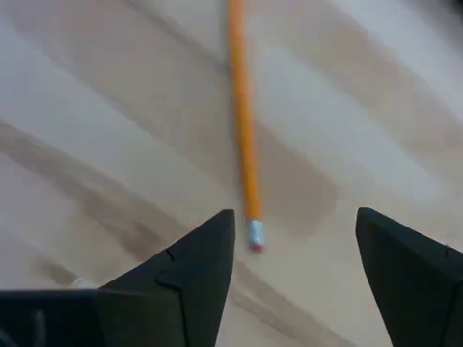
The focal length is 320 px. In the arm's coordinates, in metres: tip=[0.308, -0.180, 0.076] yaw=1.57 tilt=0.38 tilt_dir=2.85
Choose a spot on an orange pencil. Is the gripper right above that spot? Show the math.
Orange pencil: pixel (242, 116)
Spot straight below the gripper: (274, 205)
Error right in the image: about -0.020 m
Error up in the image: about 0.054 m
Image right, in the arm's axes = (cos(yaw), sin(yaw)) = (cos(1.57), sin(1.57)) = (0.001, 1.000)
Image up, in the arm's axes = (-sin(yaw), cos(yaw)) = (-1.000, 0.001)
Move = error right * image right + error up * image up = -0.020 * (0.001, 1.000) + 0.054 * (-1.000, 0.001) = (-0.054, -0.020) m
Goal = tip + move = (0.308, -0.180) + (-0.054, -0.020) = (0.254, -0.200) m
Length of the move = sqrt((-0.054)^2 + (-0.020)^2) = 0.058 m
Lined up (within 0.02 m)? 0.058 >= 0.02, so no
